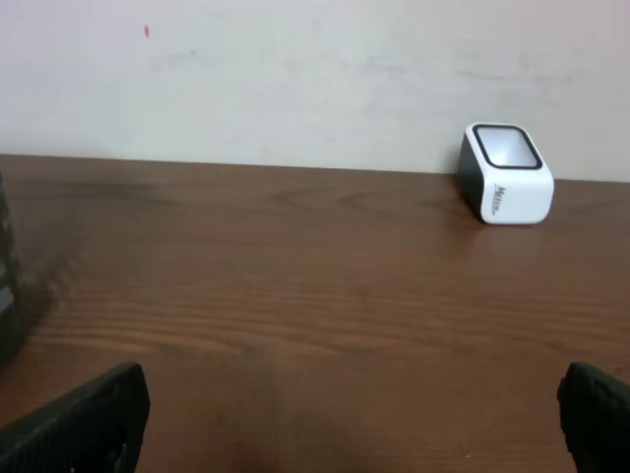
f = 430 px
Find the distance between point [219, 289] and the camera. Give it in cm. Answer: 36.7 cm
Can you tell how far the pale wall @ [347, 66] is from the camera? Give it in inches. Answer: 21.3 in
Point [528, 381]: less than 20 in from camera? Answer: yes
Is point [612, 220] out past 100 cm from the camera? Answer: no
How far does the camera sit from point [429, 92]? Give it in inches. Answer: 21.8 in
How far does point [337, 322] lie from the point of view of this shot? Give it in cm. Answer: 34.0 cm
